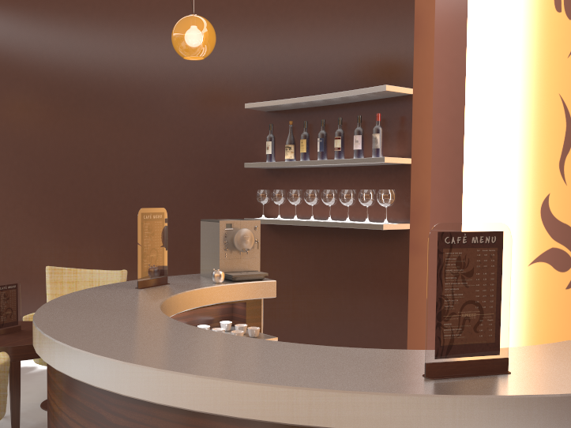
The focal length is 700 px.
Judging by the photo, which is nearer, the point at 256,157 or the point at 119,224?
the point at 256,157

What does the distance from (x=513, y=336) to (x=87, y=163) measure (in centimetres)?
396

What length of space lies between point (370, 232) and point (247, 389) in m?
3.15

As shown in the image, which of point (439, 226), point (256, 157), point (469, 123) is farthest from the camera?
point (256, 157)

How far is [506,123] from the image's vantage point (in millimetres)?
4918

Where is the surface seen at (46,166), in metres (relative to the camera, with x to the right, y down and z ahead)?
(-2.26, -0.45, 6.58)

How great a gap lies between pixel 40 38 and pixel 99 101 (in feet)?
2.94

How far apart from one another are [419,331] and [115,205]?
10.0 ft

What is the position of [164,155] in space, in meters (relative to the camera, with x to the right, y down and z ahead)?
(-1.05, -0.51, 6.08)

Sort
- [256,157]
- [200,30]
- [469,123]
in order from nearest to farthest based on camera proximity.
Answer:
[200,30] → [469,123] → [256,157]

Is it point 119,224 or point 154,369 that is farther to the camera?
point 119,224

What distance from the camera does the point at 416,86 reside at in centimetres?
459

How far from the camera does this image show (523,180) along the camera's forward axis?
15.7ft

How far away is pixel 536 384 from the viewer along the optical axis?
1830 millimetres

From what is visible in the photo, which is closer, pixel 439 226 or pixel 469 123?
pixel 439 226

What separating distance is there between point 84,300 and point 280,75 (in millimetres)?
2845

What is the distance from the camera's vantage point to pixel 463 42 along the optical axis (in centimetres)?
585

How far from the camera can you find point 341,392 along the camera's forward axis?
173 cm

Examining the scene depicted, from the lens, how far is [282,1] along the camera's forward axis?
5402 millimetres

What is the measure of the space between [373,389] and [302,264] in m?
3.56

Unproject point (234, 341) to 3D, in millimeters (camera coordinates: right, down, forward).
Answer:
(-167, 422, 2298)

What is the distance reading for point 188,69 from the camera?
5.94m

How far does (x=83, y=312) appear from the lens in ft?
9.25
